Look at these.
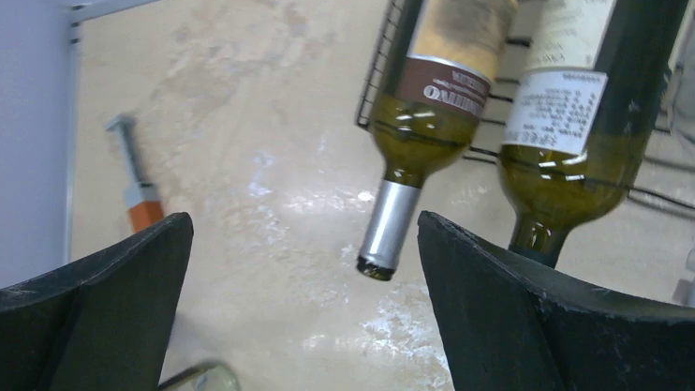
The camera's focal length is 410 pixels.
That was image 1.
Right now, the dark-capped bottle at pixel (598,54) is 196 mm from the gripper tips.
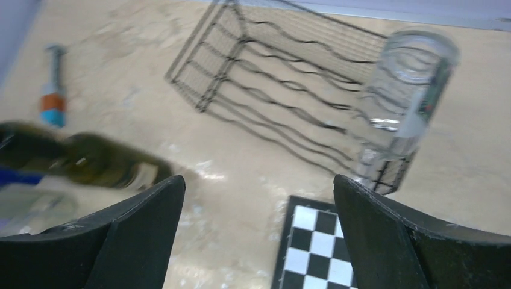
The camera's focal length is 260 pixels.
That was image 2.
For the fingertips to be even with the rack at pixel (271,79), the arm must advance 393 mm.
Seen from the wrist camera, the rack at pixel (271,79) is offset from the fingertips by 26 mm to the right.
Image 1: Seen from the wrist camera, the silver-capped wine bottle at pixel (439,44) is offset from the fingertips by 85 mm to the right.
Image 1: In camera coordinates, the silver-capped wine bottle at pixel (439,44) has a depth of 251 mm.
